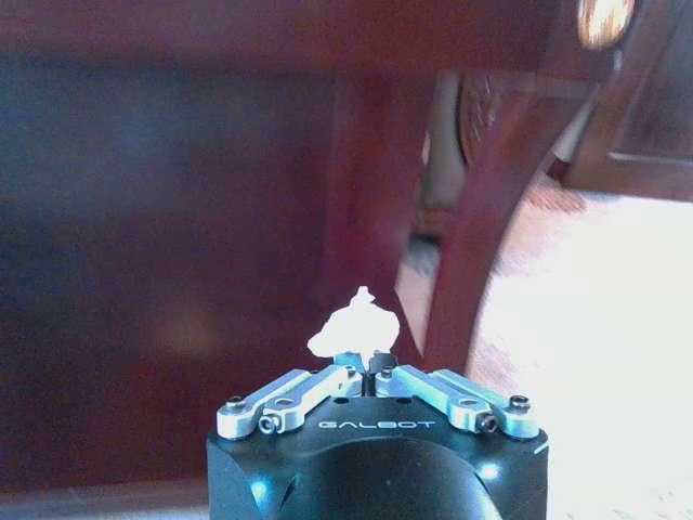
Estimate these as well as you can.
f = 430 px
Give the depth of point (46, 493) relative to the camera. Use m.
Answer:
0.534 m, roughly.
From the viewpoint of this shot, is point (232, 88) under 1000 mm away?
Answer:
Yep
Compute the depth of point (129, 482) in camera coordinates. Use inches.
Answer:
Around 21.8 in.
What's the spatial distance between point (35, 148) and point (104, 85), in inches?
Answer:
Around 5.3 in.
